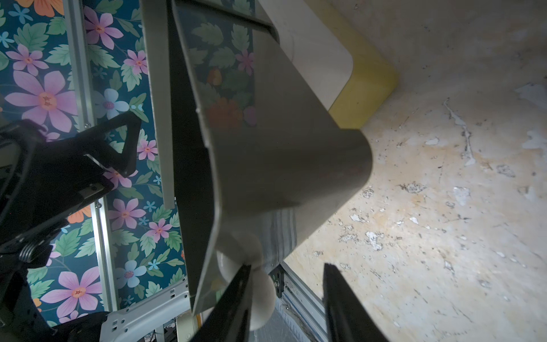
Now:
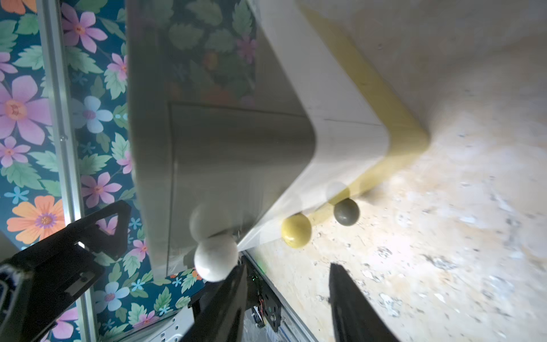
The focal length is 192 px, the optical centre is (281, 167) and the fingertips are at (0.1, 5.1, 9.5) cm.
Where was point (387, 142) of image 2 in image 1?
[351, 62]
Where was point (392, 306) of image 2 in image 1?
[376, 241]
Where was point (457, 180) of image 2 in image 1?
[422, 109]
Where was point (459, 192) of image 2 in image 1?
[424, 119]
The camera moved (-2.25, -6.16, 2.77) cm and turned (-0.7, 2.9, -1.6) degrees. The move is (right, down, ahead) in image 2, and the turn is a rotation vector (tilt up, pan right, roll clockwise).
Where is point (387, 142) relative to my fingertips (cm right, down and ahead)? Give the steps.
Same point in image 1: (351, 62)
Lens distortion: small, but non-square pixels can throw off triangulation
Depth by eye ≈ 12.9 cm
Right of the camera ≈ 7.1 cm
Down from the camera ≈ -1.5 cm
Offset = (right, down, depth) − fingertips = (7.1, -1.5, 12.9) − (0.1, 5.1, 9.5) = (7.0, -6.6, 3.4) cm
If I closed now, would that point be between the fingertips? no
